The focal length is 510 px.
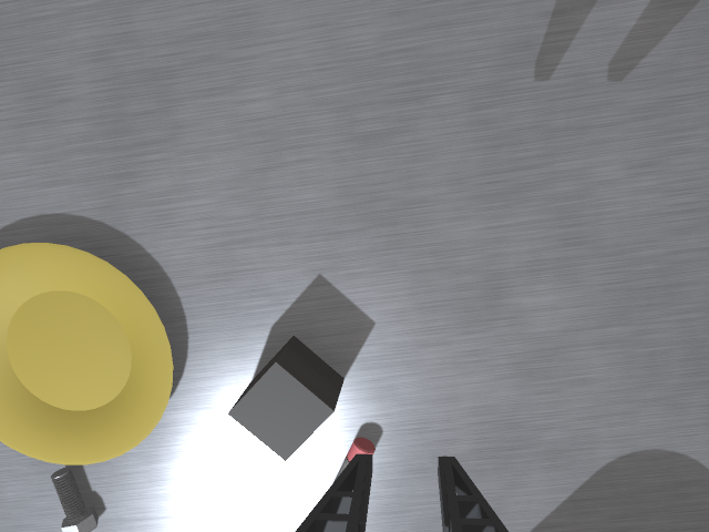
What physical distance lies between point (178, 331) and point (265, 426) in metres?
0.087

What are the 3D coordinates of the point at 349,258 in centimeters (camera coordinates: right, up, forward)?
(-0.3, 0.4, 30.6)

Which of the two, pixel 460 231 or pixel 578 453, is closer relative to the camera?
pixel 460 231

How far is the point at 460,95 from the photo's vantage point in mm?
279

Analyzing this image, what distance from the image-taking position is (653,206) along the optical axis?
27.9 centimetres

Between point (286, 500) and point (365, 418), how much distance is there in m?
0.082

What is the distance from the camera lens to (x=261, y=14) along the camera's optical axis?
11.14 inches

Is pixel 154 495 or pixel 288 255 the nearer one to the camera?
pixel 288 255

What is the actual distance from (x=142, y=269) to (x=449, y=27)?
23.1 cm

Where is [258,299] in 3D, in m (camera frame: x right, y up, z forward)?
(-0.059, -0.021, 0.318)

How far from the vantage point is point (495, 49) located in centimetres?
27.2

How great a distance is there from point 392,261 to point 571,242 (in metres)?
0.106

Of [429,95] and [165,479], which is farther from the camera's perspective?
[165,479]

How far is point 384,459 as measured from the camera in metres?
0.331

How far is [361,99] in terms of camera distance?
0.286 m

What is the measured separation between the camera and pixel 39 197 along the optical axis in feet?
1.050

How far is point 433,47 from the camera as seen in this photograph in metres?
0.276
